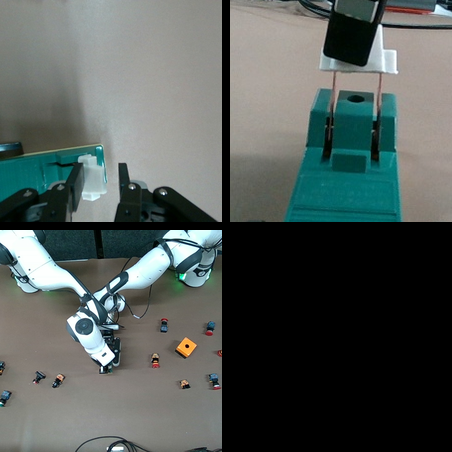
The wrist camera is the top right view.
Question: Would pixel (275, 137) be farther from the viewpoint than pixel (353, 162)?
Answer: yes

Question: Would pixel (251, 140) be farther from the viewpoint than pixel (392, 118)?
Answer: yes

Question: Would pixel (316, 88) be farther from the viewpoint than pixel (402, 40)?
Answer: no

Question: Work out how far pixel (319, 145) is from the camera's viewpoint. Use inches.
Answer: 7.0

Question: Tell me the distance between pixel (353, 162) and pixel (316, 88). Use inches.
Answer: 6.3

